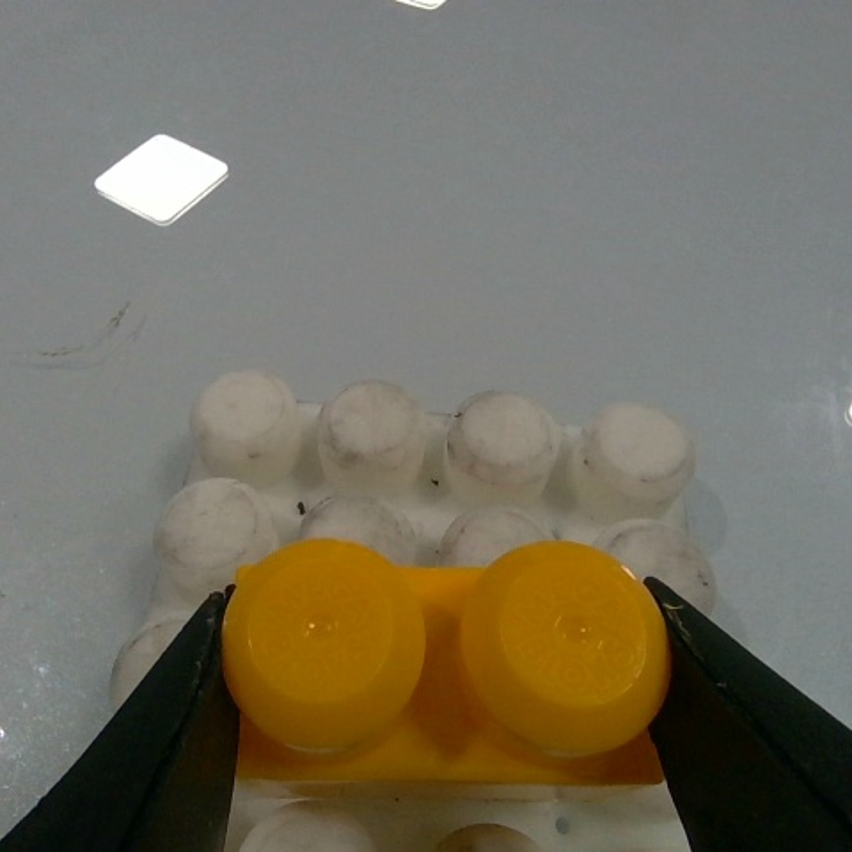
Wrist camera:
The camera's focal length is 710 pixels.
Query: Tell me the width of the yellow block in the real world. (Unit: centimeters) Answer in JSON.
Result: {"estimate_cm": 2.8}
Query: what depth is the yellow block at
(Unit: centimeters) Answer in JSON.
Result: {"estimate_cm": 8.4}
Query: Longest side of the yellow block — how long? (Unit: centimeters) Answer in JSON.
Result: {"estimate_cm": 5.2}
